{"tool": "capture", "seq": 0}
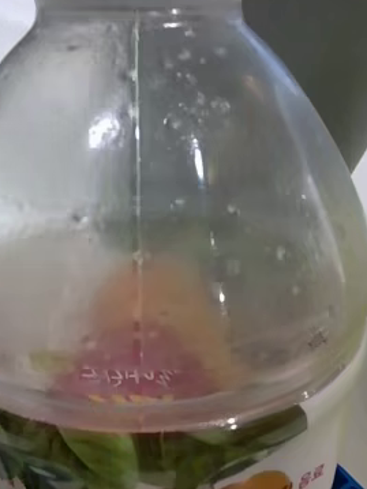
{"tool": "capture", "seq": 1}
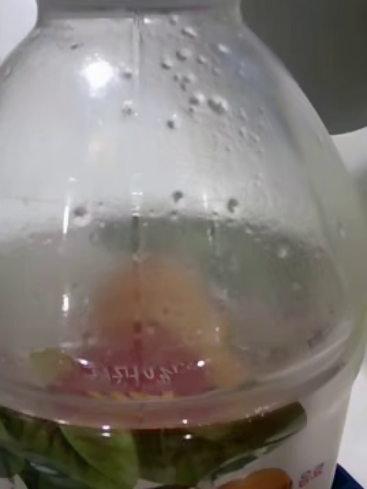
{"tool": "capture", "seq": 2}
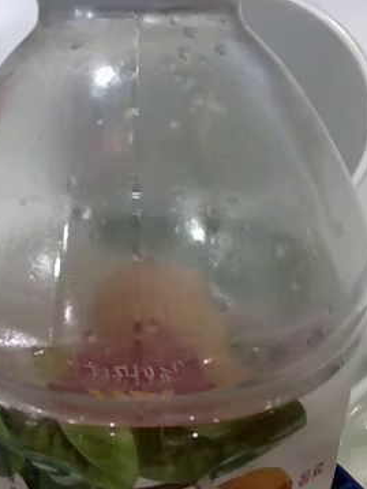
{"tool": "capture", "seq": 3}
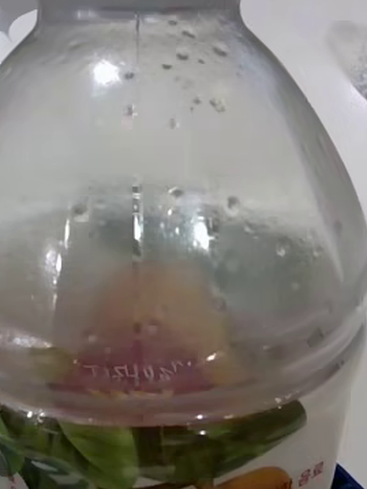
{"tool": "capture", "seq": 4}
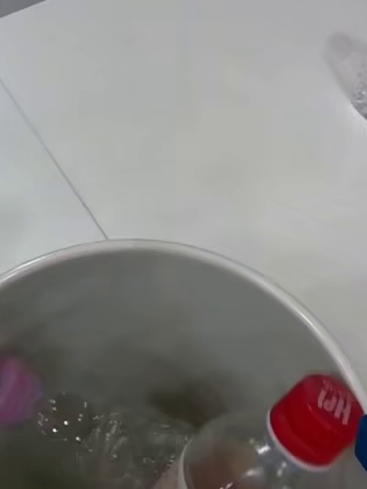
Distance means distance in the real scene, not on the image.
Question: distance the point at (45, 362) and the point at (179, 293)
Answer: 9.3 centimeters

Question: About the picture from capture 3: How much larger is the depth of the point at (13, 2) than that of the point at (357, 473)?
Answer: 153.2 centimeters

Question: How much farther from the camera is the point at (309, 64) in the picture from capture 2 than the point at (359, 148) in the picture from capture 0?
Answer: 6.0 centimeters

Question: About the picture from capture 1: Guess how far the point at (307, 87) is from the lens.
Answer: 39.3 centimeters

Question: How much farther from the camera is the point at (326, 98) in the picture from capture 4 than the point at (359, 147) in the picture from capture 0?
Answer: 33.8 centimeters

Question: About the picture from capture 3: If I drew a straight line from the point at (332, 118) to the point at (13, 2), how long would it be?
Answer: 170.1 centimeters

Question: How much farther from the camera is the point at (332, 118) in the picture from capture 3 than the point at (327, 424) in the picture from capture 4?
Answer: 47.1 centimeters

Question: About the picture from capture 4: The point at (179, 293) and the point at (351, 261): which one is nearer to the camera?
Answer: the point at (179, 293)

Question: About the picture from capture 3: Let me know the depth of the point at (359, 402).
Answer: 47.6 centimeters

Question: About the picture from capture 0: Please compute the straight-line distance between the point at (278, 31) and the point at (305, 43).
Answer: 1.2 centimeters

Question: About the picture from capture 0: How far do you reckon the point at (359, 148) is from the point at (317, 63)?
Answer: 7.7 centimeters

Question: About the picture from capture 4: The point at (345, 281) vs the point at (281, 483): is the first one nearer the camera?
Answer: no

